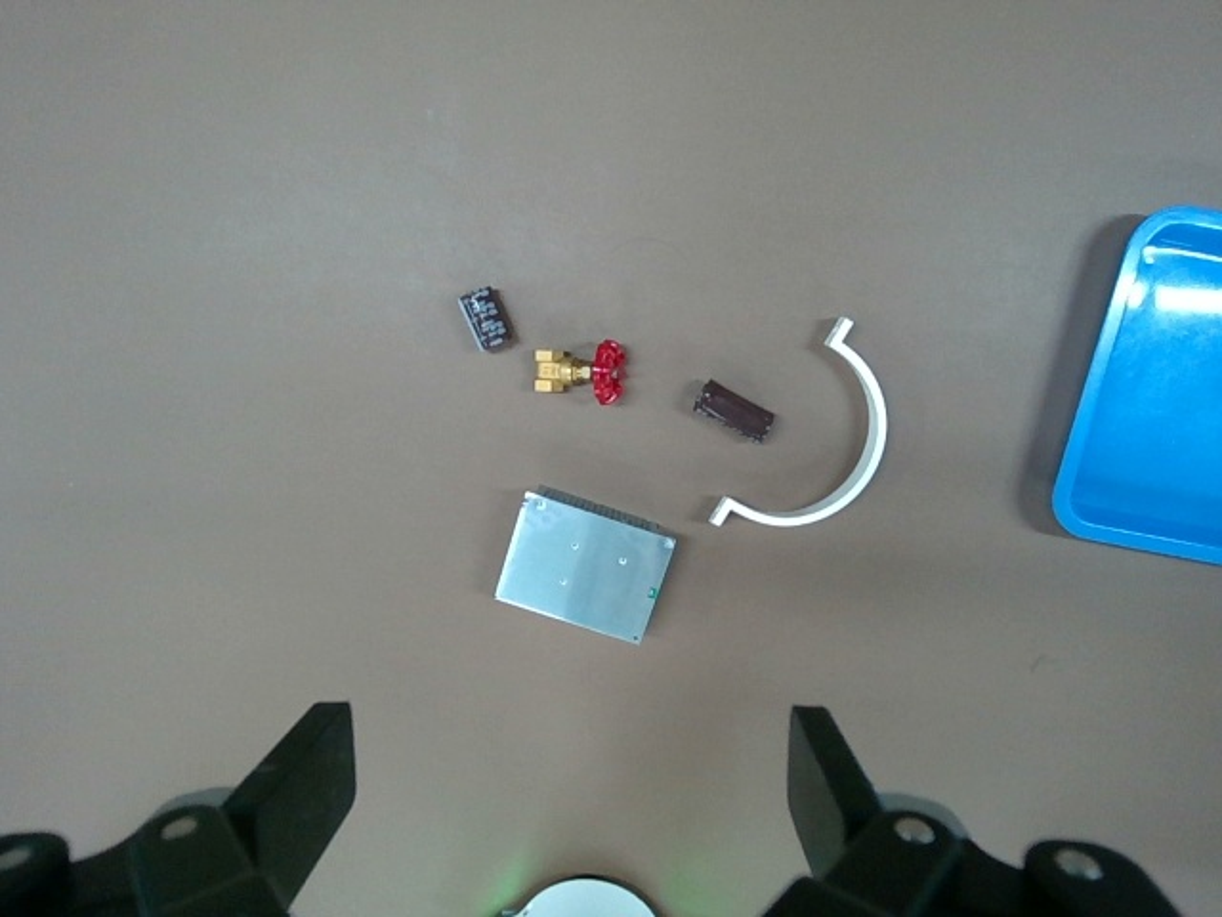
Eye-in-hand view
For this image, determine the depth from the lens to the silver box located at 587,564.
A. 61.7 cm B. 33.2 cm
A
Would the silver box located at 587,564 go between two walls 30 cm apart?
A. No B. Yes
B
